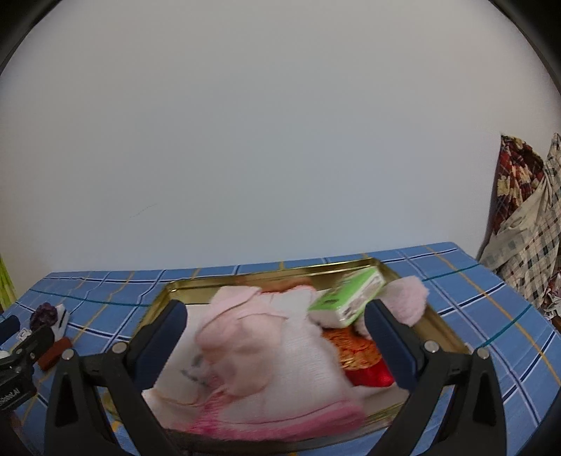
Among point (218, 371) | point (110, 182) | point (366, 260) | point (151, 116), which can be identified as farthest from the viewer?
point (110, 182)

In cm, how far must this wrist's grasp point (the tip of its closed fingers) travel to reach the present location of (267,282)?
14.7

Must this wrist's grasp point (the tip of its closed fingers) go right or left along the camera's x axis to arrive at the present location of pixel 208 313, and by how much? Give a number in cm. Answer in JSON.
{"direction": "left", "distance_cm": 5.4}

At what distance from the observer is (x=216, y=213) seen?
0.36 m

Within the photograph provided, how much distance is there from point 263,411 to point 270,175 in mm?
322

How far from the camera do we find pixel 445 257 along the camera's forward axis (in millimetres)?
327

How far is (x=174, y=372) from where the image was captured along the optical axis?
157 mm

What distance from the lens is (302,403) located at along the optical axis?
8.9 centimetres

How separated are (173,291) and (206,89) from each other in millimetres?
321

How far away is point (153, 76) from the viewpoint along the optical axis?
0.27 meters

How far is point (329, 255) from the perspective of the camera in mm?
393

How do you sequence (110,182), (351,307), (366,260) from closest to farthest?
(351,307) < (366,260) < (110,182)

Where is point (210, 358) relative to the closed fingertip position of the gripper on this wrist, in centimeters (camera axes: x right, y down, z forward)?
(-5.0, 5.5, 1.4)

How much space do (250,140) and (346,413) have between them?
356 mm

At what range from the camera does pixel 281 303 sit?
0.22 meters

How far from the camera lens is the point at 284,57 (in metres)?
0.26

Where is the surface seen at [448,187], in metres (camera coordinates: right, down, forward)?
(0.381, -0.114, 0.345)

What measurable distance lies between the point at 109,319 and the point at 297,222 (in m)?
0.36

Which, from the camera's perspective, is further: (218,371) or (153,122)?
(153,122)

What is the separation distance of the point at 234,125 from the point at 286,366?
1.105 ft

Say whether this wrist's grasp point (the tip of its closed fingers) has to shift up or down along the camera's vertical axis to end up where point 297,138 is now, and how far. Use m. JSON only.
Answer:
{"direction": "up", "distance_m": 0.202}

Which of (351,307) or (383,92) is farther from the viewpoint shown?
(383,92)

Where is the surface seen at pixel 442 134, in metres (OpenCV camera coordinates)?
(0.348, -0.218, 0.301)

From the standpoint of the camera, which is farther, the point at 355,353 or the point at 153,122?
the point at 153,122

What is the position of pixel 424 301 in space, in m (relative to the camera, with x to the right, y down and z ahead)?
(0.130, 0.053, 0.147)

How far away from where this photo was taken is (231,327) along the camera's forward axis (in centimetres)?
15.1

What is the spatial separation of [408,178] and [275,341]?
37.6cm
